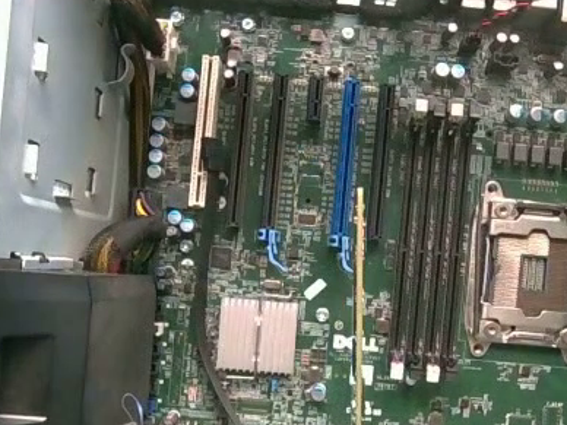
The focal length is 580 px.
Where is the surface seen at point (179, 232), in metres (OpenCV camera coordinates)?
(-0.059, 0.012, 0.333)

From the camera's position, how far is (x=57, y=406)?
21.0 cm

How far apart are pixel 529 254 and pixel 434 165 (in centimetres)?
7.6

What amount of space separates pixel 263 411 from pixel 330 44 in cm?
21.9

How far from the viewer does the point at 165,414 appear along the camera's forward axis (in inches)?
13.04

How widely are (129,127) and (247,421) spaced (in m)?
0.182

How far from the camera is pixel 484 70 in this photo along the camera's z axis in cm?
34.2

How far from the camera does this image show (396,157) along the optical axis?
13.37 inches

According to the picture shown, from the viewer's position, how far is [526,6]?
320 mm

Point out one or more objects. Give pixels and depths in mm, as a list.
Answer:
- processor socket (531,267): 328 mm
- ram (404,262): 331 mm

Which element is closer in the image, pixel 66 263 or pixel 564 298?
pixel 66 263

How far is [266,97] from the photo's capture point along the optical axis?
34.6 cm

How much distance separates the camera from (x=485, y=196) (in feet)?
1.094

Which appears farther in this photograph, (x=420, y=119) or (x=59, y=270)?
(x=420, y=119)

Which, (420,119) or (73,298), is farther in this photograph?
(420,119)

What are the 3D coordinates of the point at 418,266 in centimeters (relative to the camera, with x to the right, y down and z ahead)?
(7.8, 3.1, 32.8)

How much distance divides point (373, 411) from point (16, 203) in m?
0.221

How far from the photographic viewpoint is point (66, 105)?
253 millimetres
